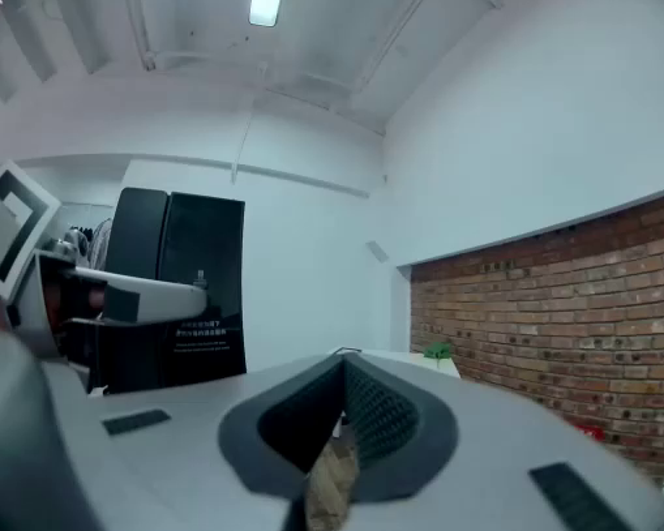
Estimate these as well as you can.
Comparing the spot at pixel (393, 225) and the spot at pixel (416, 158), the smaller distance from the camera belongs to the spot at pixel (416, 158).
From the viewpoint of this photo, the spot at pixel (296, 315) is one hundred forty-nine centimetres away.
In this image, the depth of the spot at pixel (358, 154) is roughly one hundred eighty-five centimetres.
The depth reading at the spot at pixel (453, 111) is one hundred five centimetres.
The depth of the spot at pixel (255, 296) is one hundred forty-one centimetres.
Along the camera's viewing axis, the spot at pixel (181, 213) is fifteen centimetres out.
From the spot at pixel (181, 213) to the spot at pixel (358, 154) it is two hundred six centimetres.
